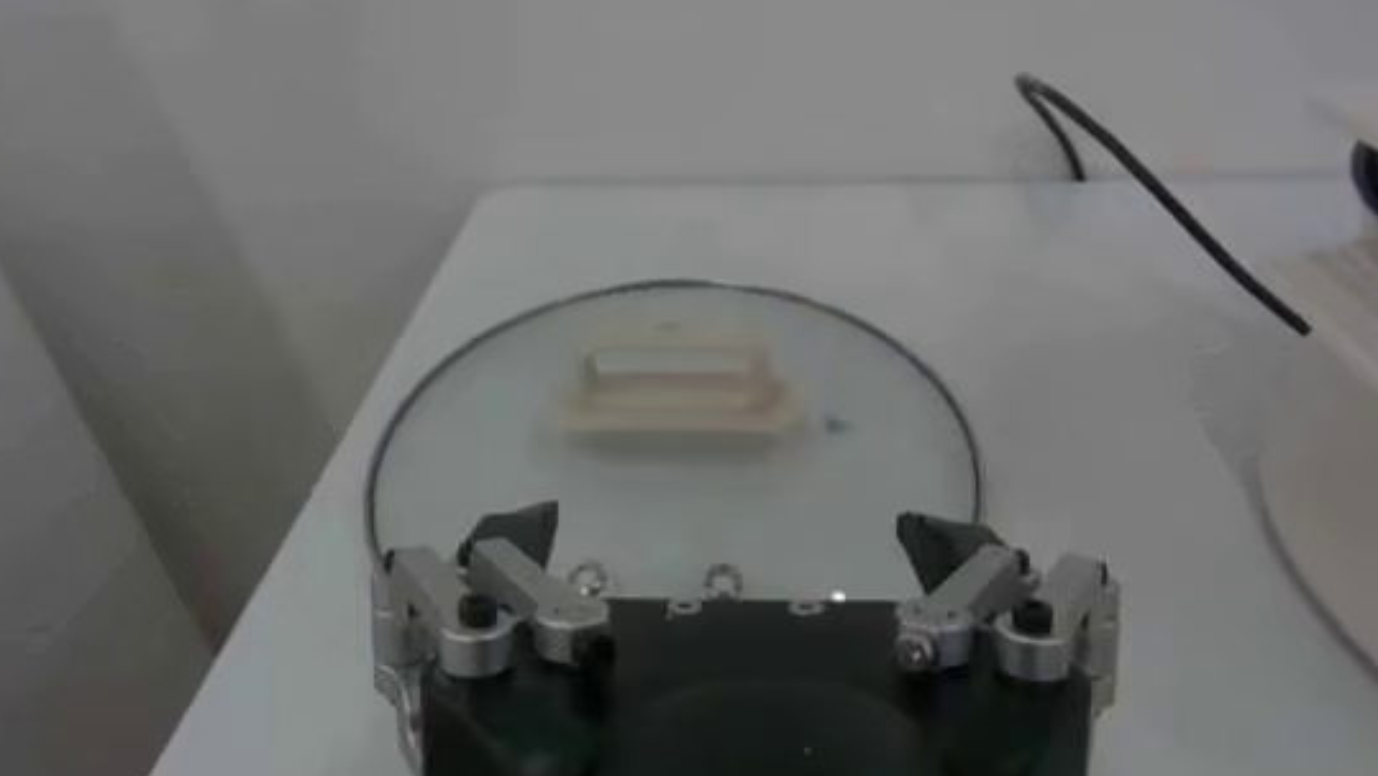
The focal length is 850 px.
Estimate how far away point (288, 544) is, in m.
0.36
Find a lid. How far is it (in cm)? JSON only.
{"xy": [736, 431], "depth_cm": 36.1}
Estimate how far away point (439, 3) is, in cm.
56.3
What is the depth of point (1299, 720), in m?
0.28
